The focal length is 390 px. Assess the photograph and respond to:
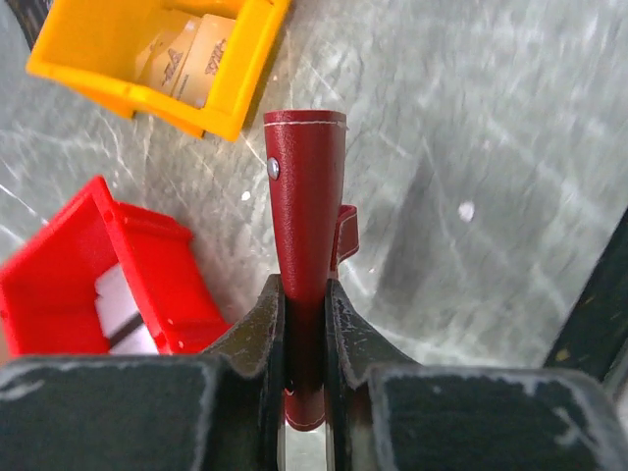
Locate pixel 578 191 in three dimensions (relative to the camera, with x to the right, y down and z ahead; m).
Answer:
(0.149, -0.026, 0.214)

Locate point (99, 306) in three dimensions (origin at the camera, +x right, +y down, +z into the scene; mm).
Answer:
(-179, 57, 320)

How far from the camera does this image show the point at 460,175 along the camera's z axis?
0.786 feet

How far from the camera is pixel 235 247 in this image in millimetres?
293

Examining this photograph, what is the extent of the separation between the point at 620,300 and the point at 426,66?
0.609 feet

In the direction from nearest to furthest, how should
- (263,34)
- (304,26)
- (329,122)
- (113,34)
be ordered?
(329,122) → (263,34) → (304,26) → (113,34)

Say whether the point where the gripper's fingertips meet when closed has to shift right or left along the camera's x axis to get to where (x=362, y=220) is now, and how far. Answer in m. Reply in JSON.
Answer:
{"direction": "right", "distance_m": 0.032}

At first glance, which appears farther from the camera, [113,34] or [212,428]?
[113,34]

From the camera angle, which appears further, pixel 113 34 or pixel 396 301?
pixel 113 34

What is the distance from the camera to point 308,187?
0.350ft

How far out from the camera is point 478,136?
23.9 cm

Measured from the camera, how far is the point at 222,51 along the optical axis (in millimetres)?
315

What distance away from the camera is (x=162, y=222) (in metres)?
0.279

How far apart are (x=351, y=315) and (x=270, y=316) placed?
0.021 meters

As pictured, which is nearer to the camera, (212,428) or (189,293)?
(212,428)

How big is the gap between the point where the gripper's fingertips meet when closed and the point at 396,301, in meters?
0.108

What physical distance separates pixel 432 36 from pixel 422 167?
0.308 feet

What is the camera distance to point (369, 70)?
27.6cm

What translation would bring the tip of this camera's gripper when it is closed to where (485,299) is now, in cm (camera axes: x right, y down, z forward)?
(9.9, 1.7, 7.3)

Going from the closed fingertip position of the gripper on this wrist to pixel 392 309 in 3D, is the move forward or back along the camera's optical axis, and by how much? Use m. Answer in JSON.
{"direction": "forward", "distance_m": 0.092}

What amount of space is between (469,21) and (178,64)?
0.772 ft

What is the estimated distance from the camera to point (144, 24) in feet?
1.145

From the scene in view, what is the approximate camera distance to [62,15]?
30.4 centimetres

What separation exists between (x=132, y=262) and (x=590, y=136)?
273mm

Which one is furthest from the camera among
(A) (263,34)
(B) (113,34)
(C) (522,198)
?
(B) (113,34)

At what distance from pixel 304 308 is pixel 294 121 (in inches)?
2.17

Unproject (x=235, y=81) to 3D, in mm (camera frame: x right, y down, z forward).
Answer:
(-55, -111, 273)
